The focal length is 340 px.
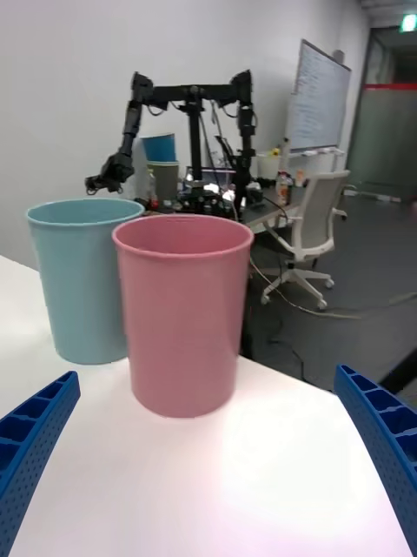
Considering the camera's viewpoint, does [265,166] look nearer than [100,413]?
No

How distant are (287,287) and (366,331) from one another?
72.2 centimetres

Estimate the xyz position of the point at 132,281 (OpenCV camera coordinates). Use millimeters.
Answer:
(-77, 0, 363)

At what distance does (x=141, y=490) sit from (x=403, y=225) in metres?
5.20

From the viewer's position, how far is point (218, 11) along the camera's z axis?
7.639 ft

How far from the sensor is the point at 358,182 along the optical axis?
20.872ft

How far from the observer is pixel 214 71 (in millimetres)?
2449

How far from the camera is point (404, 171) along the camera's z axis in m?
5.79

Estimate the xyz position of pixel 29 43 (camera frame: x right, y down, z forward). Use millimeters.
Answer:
(-735, -997, 1417)

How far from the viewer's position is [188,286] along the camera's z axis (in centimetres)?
34.4

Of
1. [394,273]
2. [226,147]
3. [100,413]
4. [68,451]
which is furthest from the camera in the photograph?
[394,273]

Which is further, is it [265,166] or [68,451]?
[265,166]

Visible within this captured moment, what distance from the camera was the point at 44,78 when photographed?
1.50 metres

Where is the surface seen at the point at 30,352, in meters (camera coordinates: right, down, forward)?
(-0.278, 0.113, 0.541)

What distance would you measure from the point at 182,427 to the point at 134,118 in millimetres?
808

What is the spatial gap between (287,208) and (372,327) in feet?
3.18

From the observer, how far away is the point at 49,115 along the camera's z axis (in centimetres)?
155.4

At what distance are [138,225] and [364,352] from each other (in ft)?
6.30

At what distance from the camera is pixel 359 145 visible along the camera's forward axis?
618.7 cm

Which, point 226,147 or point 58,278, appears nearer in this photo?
point 58,278

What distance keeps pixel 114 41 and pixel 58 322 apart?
1.81m

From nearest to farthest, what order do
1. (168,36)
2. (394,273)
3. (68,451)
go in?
(68,451) < (168,36) < (394,273)

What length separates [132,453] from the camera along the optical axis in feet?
1.25
